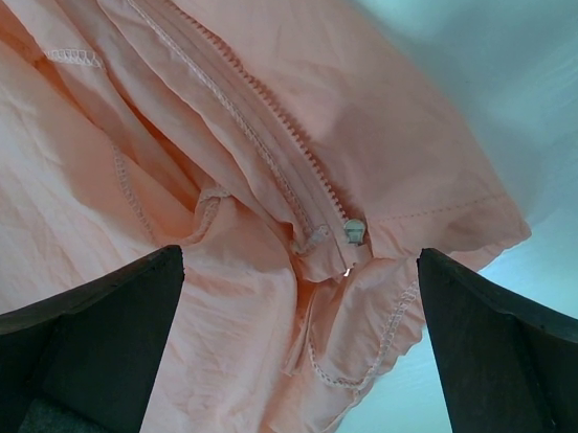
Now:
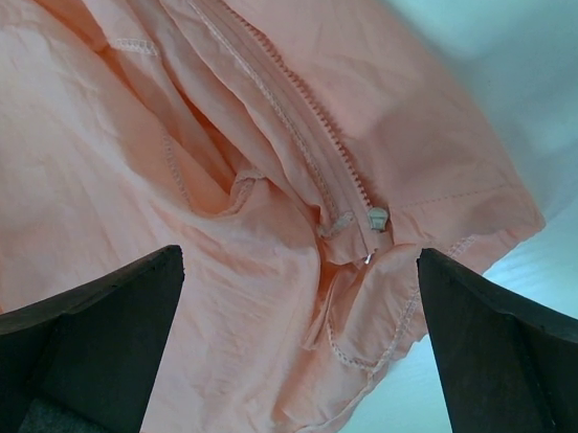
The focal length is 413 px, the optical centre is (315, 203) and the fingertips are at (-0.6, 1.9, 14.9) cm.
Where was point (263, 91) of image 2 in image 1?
[222, 101]
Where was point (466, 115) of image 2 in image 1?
[443, 121]
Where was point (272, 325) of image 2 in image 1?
[253, 342]
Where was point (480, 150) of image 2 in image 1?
[459, 159]
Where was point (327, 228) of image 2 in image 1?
[301, 244]
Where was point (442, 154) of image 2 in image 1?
[419, 166]
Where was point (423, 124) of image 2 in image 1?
[397, 134]
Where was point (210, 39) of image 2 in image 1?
[159, 45]
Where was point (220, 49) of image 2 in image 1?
[171, 56]
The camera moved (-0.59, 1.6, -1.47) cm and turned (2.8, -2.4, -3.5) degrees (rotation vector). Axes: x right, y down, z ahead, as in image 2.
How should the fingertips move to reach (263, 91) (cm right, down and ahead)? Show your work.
Same point in image 1: (222, 101)
Lens distortion: small
Without the rotation = (222, 101) rotated by (-2.8, 2.4, 3.5) degrees = (247, 118)
Parallax in y = 118 - 91 = 27 px
Pixels from centre = 118 - 203 = -85 px
Depth = (focal length * move down - pixels from centre * move ahead) / parallax = (413 * 1.6 - (-85) * (-1.47)) / 27 = (660.8 - 124.95) / 27 = 535.85 / 27 = 19.8 cm
Right of the camera = (x - centre x) * depth / focal length = (263 - 315) * 19.8 / 413 = -2.5 cm
Down from the camera = (y - centre y) * depth / focal length = (91 - 203) * 19.8 / 413 = -5.4 cm
From the fingertips = (right, down, depth) - fingertips = (-2.5, -5.4, 19.8) - (-0.6, 1.9, 14.9) = (-1.9, -7.3, 4.9) cm
Between the fingers? no
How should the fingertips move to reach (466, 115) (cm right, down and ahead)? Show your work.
Same point in image 1: (443, 121)
Lens distortion: small
Without the rotation = (443, 121) rotated by (-2.8, 2.4, 3.5) degrees = (465, 149)
Parallax in y = 149 - 115 = 34 px
Pixels from centre = 149 - 203 = -54 px
Depth = (focal length * move down - pixels from centre * move ahead) / parallax = (413 * 1.6 - (-54) * (-1.47)) / 34 = (660.8 - 79.38) / 34 = 581.42 / 34 = 17.1 cm
Right of the camera = (x - centre x) * depth / focal length = (466 - 315) * 17.1 / 413 = 6.3 cm
Down from the camera = (y - centre y) * depth / focal length = (115 - 203) * 17.1 / 413 = -3.6 cm
From the fingertips = (right, down, depth) - fingertips = (6.3, -3.6, 17.1) - (-0.6, 1.9, 14.9) = (6.9, -5.5, 2.2) cm
Between the fingers? no
